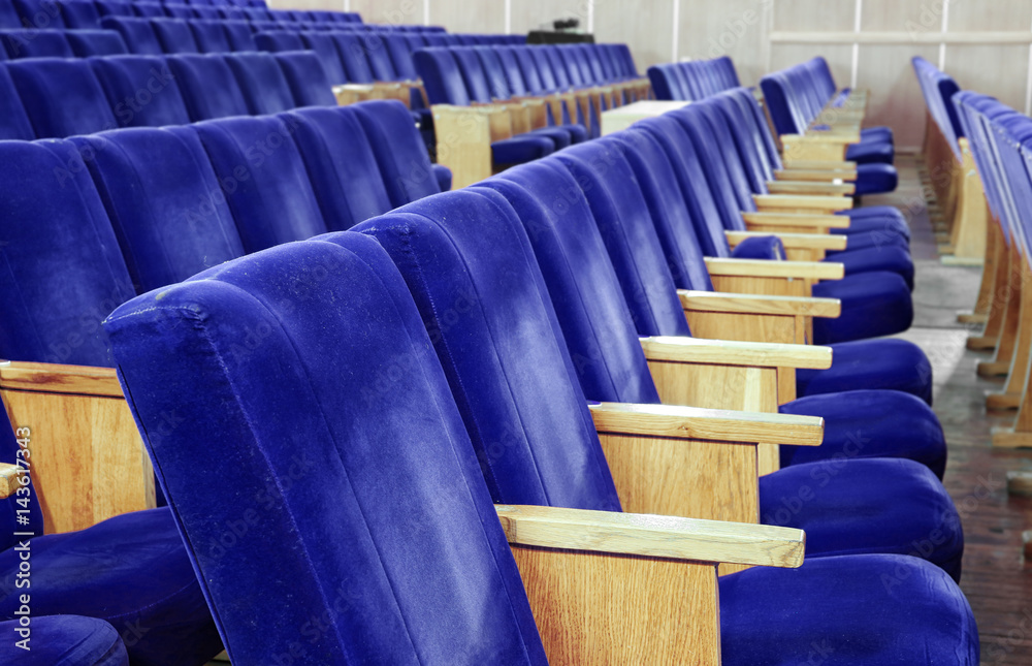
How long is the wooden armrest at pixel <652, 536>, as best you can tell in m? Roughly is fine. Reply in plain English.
In real life, the wooden armrest at pixel <652, 536> is about 0.3 meters long.

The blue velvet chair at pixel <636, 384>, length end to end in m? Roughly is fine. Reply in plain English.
In the real world, the longest dimension of the blue velvet chair at pixel <636, 384> is about 1.0 meters.

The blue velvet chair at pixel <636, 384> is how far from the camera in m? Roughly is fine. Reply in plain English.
The estimated depth of the blue velvet chair at pixel <636, 384> from the camera is 2.4 meters.

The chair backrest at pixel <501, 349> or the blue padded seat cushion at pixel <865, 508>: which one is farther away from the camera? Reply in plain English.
Measured from the camera, the farther of the chair backrest at pixel <501, 349> and the blue padded seat cushion at pixel <865, 508> is the blue padded seat cushion.

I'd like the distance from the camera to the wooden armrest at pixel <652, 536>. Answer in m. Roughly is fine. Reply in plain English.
The distance from the camera to the wooden armrest at pixel <652, 536> comes out to 1.8 meters.

